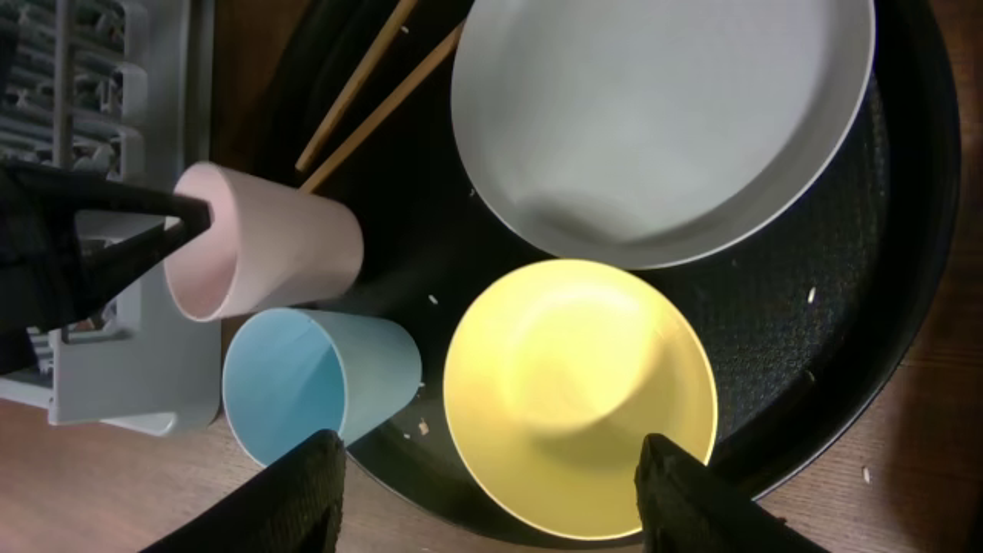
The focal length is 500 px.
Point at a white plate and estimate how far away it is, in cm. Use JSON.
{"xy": [653, 114], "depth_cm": 24.7}
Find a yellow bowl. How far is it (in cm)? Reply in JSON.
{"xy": [578, 375], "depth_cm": 25.7}
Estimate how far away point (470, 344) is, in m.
0.25
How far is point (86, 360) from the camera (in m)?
0.29
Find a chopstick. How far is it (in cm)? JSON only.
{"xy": [449, 43], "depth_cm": 29.0}
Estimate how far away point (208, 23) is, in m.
0.36
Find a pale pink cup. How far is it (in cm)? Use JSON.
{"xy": [274, 258], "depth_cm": 24.2}
